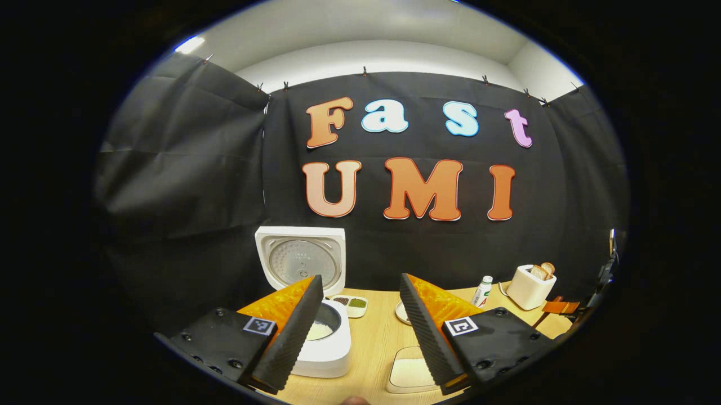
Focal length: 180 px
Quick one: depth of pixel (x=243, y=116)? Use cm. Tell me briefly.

Pixel (x=243, y=116) lies at roughly 76.8 cm from the camera.

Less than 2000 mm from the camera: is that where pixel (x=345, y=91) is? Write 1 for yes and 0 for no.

1

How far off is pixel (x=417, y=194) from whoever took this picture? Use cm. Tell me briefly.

Pixel (x=417, y=194) appears at a camera distance of 77.2 cm.

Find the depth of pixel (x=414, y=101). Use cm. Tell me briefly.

The range from the camera to pixel (x=414, y=101) is 75.7 cm.

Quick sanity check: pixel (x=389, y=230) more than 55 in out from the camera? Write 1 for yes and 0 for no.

0

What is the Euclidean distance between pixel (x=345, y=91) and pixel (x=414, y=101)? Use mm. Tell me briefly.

In the real scene, pixel (x=345, y=91) and pixel (x=414, y=101) are separated by 396 mm, point to point.

